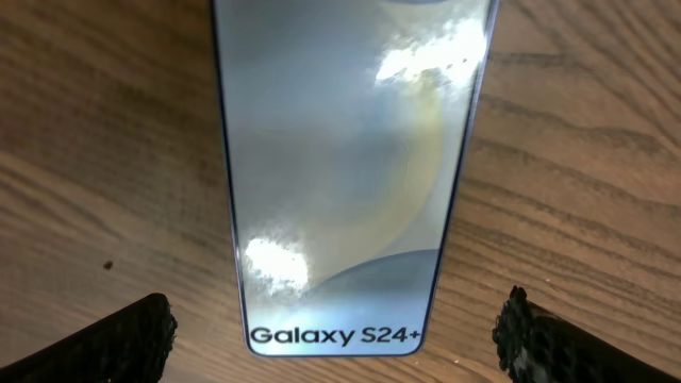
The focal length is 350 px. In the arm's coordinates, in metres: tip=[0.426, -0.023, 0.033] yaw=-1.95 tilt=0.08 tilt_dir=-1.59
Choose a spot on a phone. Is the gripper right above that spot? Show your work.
Phone: at (351, 73)
Where the gripper would land: (332, 248)
Offset right in the image ~ 0.005 m
Offset up in the image ~ 0.059 m
Image right, in the arm's axes = (cos(yaw), sin(yaw)) = (cos(-1.95), sin(-1.95)) = (-0.370, -0.929)
Image up, in the arm's axes = (-sin(yaw), cos(yaw)) = (0.929, -0.370)
Move = offset right * image right + offset up * image up = 0.005 * (-0.370, -0.929) + 0.059 * (0.929, -0.370) = (0.053, -0.026) m
New position = tip + move = (0.426, -0.023) + (0.053, -0.026) = (0.479, -0.049) m
Length of the move = sqrt(0.053**2 + (-0.026)**2) = 0.059 m
Lined up (within 0.02 m)? 0.059 >= 0.02, so no
